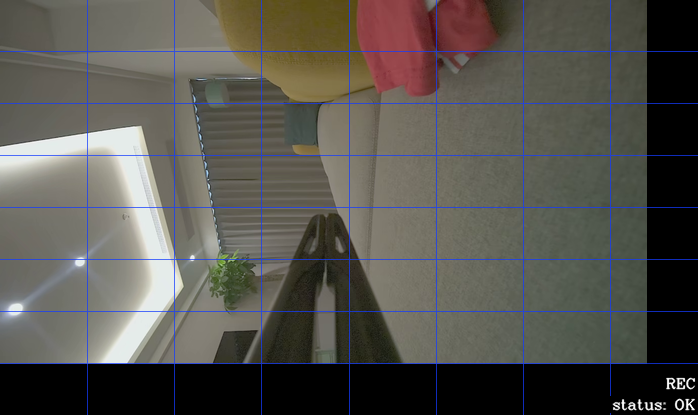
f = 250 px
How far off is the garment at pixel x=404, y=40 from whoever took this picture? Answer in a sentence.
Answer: The estimated depth of the garment at pixel x=404, y=40 from the camera is 0.17 metres.
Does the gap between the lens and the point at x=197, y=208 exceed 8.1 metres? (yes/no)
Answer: No.
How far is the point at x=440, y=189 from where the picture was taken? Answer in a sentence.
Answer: In camera coordinates, the point at x=440, y=189 has a depth of 0.21 metres.
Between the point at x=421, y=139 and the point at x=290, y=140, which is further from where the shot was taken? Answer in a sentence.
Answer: Between the point at x=290, y=140 and the point at x=421, y=139, the one lying at greater depth is the point at x=290, y=140.
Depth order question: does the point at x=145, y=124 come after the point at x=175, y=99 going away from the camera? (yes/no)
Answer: No.
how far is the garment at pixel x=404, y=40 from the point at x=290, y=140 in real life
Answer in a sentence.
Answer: The straight-line distance between the point at x=290, y=140 and the garment at pixel x=404, y=40 is 2.85 metres.
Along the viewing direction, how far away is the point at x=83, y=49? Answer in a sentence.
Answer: Measured from the camera, the point at x=83, y=49 is 1.60 metres away.
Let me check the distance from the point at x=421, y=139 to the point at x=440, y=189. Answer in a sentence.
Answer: The actual distance between the point at x=421, y=139 and the point at x=440, y=189 is close to 0.06 metres.
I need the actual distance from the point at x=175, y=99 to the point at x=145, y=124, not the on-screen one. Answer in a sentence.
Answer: The point at x=175, y=99 and the point at x=145, y=124 are 0.72 metres apart.
